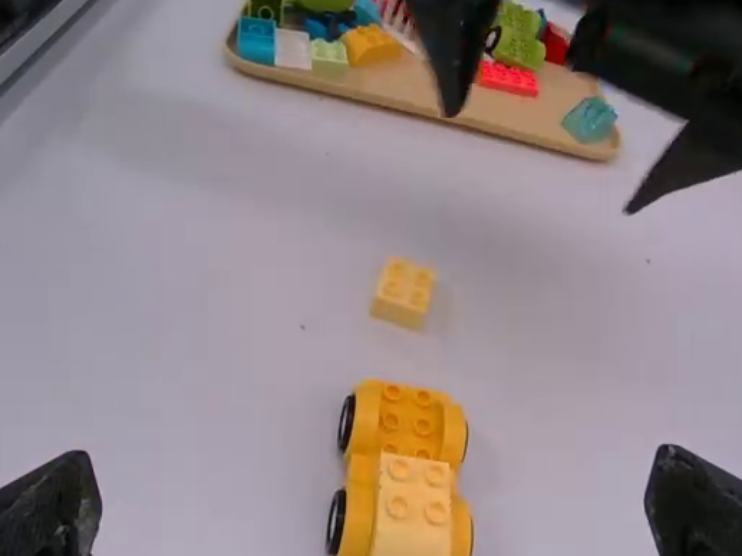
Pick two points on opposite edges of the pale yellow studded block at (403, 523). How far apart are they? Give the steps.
True size ≈ 3.1 cm
Edges: (375, 520), (450, 530)
Size in pixels = √((450 - 375)² + (530 - 520)²) = 76 px
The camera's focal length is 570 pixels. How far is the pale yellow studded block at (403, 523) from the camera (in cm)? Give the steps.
Distance from the camera = focal length × true size / size in pixels = 570 × 3.1 / 76 = 23.2 cm
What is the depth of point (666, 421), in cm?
34.0
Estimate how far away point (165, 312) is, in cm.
30.9
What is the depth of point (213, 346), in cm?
30.2
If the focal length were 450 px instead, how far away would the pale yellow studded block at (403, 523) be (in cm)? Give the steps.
Distance from the camera = focal length × true size / size in pixels = 450 × 3.1 / 76 = 18.4 cm
